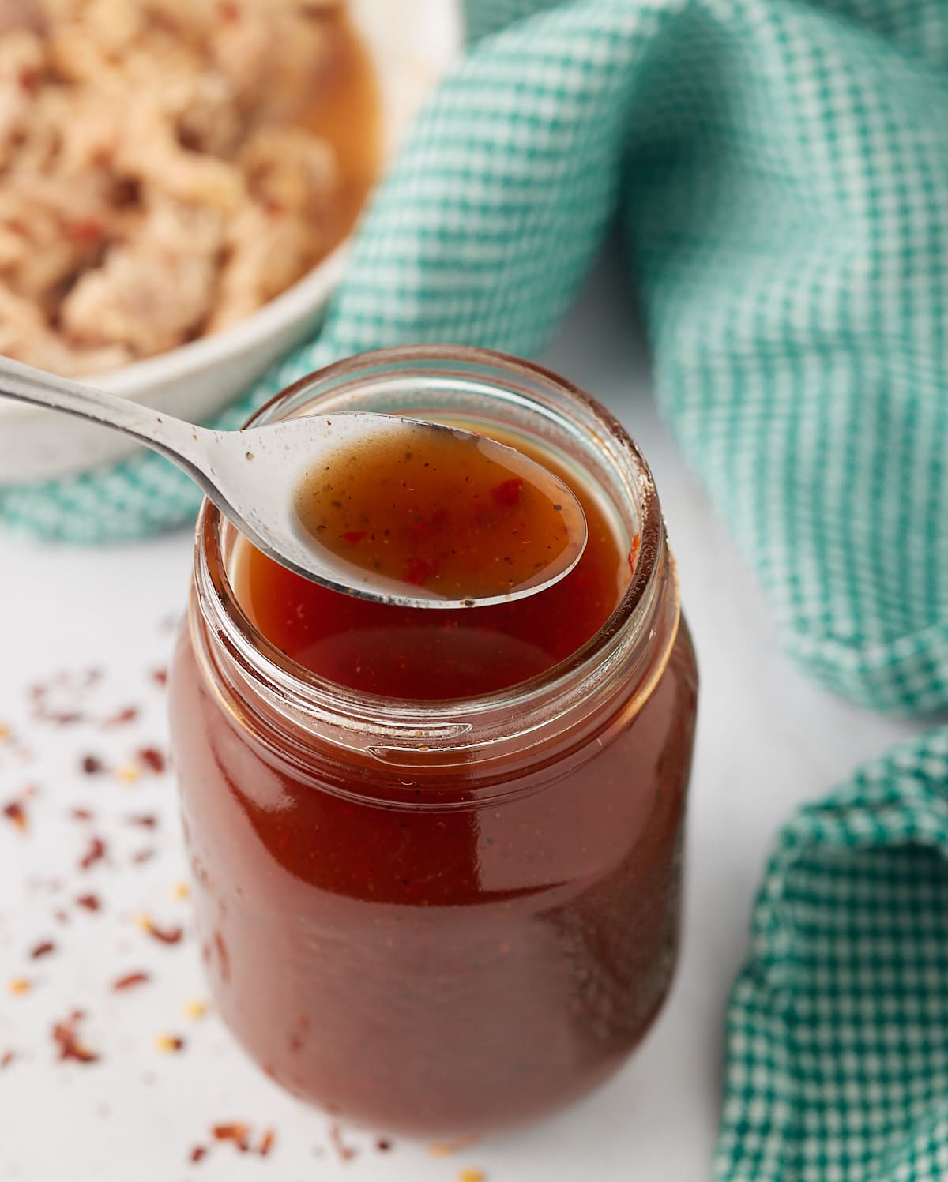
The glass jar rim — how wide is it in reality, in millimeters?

67 millimeters.

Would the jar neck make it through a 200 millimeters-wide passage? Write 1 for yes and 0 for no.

1

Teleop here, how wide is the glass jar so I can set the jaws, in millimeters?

80 millimeters.

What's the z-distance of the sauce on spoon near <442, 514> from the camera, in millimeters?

345 millimeters.

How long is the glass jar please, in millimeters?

124 millimeters.

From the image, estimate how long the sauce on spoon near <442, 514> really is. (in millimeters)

45 millimeters.

